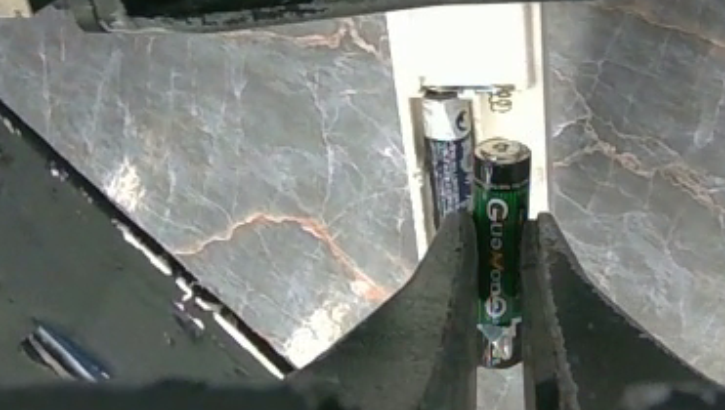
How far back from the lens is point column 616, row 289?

The camera is 0.235 m from point column 616, row 289.

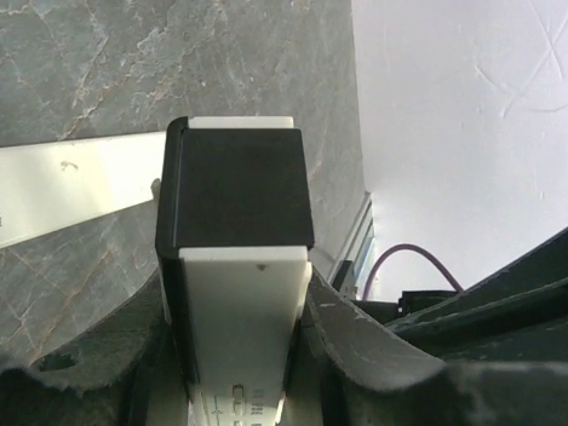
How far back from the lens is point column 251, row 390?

The camera is 0.115 m from point column 251, row 390.

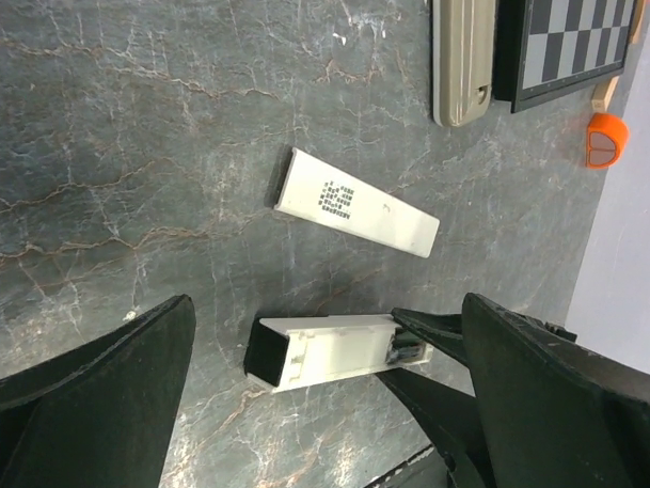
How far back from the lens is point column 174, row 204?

The camera is 0.173 m from point column 174, row 204.

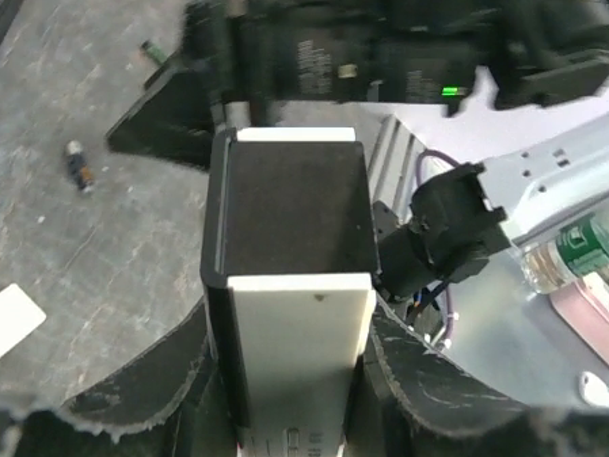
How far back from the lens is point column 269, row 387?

The camera is 0.098 m from point column 269, row 387.

